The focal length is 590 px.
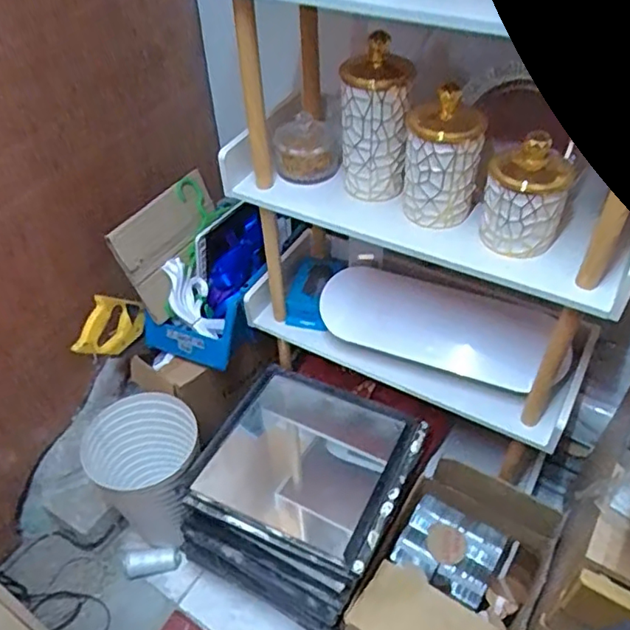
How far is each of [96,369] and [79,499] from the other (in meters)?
0.29

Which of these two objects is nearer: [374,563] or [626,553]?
[626,553]

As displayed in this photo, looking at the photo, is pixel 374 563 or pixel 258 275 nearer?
pixel 374 563

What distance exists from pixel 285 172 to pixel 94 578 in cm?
95.5

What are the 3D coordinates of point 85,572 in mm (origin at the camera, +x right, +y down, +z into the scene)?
(-499, 558, 1286)

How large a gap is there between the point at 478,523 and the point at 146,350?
0.78 m

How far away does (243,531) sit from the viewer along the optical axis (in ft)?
3.44

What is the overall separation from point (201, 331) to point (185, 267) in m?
0.17

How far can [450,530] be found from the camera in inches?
46.40

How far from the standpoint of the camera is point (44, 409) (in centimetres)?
130.6

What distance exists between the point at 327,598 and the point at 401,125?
0.78 meters

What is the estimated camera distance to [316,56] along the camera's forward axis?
1016 mm

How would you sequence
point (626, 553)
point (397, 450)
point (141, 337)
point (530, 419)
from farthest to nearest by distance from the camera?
point (141, 337)
point (397, 450)
point (530, 419)
point (626, 553)

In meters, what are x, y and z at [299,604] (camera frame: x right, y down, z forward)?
(-0.028, 0.509, 1.041)

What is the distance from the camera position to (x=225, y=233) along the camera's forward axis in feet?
4.34

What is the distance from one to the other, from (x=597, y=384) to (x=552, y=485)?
29.4 cm

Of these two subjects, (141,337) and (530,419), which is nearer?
(530,419)

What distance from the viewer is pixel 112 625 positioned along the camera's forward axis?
1.22 m

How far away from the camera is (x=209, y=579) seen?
1.24 meters

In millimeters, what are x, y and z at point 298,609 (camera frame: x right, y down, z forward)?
(-30, 529, 1063)

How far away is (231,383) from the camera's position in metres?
1.30

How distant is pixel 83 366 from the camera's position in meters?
1.39

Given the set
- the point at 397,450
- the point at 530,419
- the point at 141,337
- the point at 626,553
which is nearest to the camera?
the point at 626,553
